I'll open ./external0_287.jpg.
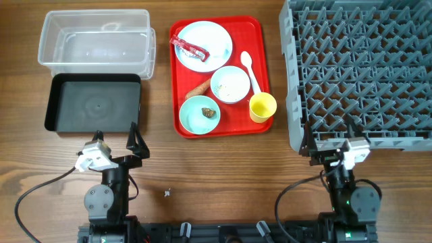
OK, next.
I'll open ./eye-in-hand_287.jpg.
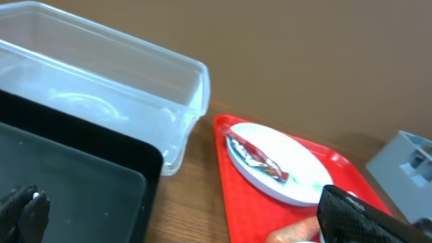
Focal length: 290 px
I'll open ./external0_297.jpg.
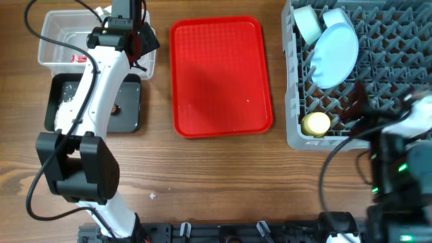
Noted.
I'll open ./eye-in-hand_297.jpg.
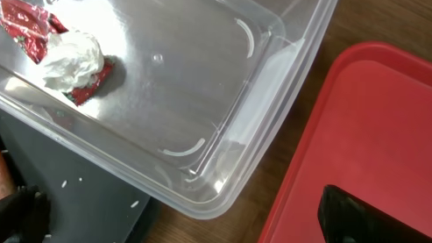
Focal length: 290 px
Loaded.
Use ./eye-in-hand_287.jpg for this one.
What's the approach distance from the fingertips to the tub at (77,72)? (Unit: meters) That'd be 0.221 m.
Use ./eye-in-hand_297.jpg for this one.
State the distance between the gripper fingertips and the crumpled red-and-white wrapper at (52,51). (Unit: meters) Distance is 0.178 m.
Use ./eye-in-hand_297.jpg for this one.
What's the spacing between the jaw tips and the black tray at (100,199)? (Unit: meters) The fingertips are 0.182 m from the black tray at (100,199).
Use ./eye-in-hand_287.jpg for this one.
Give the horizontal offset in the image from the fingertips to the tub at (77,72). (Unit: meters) 0.115 m left to line up with the tub at (77,72).
